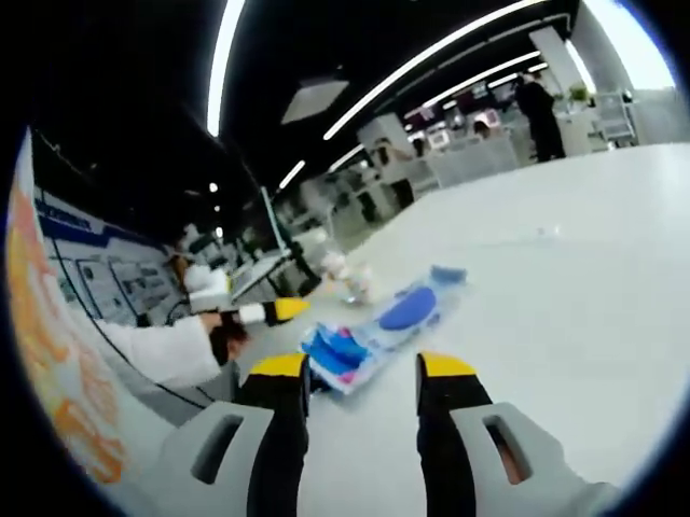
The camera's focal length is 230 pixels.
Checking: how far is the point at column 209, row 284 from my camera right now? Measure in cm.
28.1 cm.
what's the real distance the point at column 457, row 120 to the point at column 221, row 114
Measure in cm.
324.3 cm.
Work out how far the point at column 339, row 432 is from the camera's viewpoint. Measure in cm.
21.9 cm.
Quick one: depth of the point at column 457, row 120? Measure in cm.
281.9 cm.
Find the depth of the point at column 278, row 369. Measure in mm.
81 mm.
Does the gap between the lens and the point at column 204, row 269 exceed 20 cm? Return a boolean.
True
